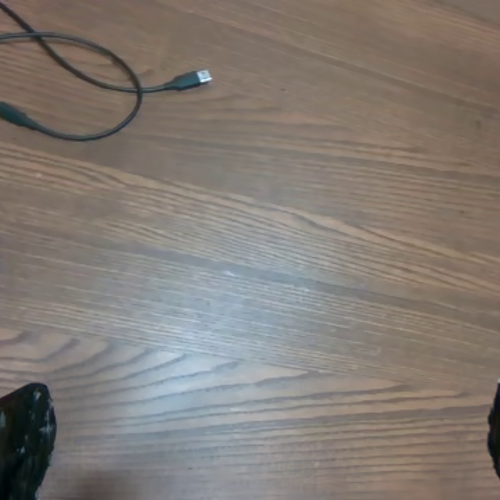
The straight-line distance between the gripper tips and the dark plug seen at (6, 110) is 428 mm.
